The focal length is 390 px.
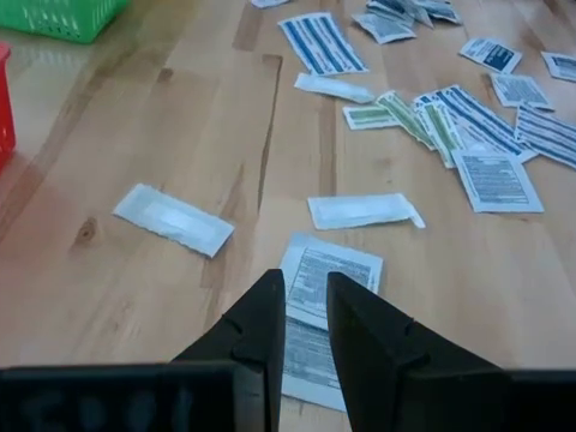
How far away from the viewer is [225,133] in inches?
9.85

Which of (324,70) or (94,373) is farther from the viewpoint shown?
(324,70)

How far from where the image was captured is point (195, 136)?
0.801ft

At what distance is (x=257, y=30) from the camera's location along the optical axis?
0.341m

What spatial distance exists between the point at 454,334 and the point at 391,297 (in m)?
0.033

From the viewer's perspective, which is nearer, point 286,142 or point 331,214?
point 331,214

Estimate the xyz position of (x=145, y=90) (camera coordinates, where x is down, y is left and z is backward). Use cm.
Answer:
(-8.7, 9.9, -26.6)

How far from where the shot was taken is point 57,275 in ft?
0.564

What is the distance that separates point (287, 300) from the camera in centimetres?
18.1

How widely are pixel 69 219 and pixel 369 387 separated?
17.5 centimetres

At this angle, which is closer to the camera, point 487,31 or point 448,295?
point 448,295

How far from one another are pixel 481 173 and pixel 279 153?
0.133 metres

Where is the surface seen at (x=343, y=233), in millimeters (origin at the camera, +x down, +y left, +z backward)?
(9, -30, -213)

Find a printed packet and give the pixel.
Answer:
(333, 267)

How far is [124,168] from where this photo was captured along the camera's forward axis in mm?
218

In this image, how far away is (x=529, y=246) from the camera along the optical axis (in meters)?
0.228

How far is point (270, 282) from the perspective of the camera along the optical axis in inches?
3.77

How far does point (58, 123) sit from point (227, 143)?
104mm
